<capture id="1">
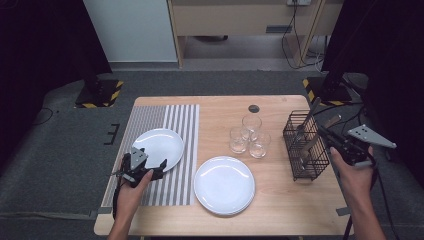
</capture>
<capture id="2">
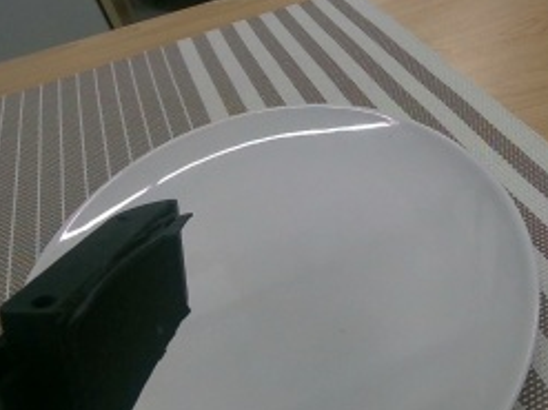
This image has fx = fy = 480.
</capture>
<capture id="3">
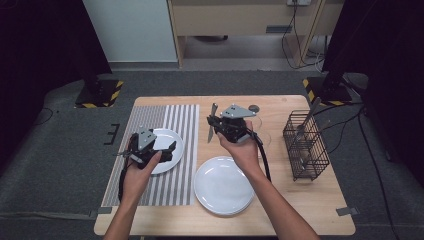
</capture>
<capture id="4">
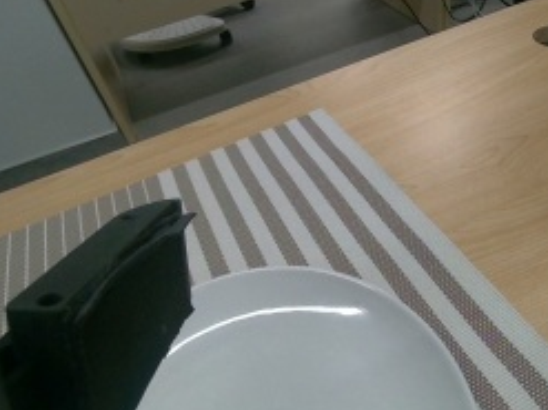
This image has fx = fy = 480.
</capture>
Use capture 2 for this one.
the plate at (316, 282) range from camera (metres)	0.196
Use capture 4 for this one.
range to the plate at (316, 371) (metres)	0.241
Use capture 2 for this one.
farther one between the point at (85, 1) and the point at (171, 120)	point at (85, 1)
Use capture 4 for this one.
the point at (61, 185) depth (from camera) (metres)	0.423
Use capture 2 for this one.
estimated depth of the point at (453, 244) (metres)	0.190
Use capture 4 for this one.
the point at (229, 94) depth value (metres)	1.676
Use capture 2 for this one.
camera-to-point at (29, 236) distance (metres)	0.261
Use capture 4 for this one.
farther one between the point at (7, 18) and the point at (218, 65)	point at (218, 65)
